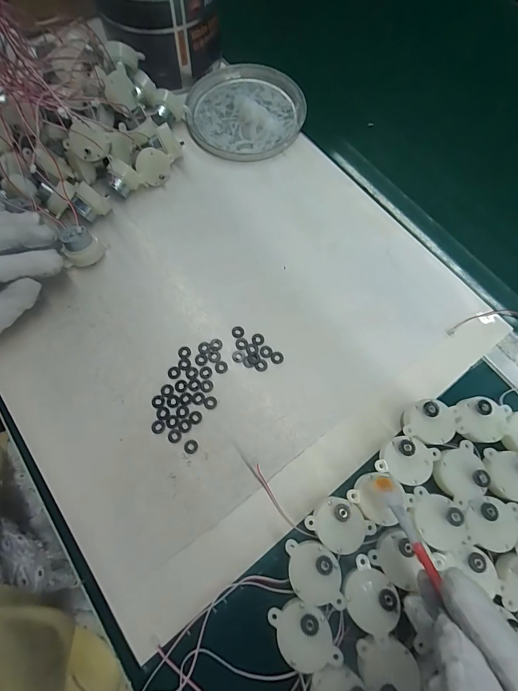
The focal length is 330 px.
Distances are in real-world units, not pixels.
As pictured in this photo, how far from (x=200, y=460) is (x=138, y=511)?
0.180 ft

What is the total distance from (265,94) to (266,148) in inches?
3.16

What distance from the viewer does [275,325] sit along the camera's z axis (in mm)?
290

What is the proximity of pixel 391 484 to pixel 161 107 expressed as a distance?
1.281 feet

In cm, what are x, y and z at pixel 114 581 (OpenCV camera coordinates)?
(-10.0, 16.0, 22.5)

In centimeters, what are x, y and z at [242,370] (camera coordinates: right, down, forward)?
(-1.5, 2.0, 27.6)

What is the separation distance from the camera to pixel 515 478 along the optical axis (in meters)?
0.243

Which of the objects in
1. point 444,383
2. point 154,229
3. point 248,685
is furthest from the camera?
point 154,229

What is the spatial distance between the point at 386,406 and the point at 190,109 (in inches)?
14.12

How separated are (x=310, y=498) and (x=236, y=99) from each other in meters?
0.415

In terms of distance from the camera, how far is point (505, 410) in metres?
0.258

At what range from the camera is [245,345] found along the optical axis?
0.926 feet

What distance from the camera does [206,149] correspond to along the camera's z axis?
1.109 ft

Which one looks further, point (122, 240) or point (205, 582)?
point (122, 240)

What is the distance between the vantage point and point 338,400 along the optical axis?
276 millimetres

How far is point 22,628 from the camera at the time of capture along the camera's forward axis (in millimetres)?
218

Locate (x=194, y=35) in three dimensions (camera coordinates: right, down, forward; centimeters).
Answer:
(-6.6, -31.6, 31.7)

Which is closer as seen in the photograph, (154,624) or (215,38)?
(154,624)

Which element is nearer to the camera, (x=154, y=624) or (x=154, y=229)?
(x=154, y=624)

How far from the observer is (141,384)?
0.869 feet

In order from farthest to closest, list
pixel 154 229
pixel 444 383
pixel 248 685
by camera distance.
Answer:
pixel 154 229
pixel 444 383
pixel 248 685

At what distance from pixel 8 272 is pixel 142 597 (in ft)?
0.836

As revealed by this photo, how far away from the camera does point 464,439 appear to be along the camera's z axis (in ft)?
0.816
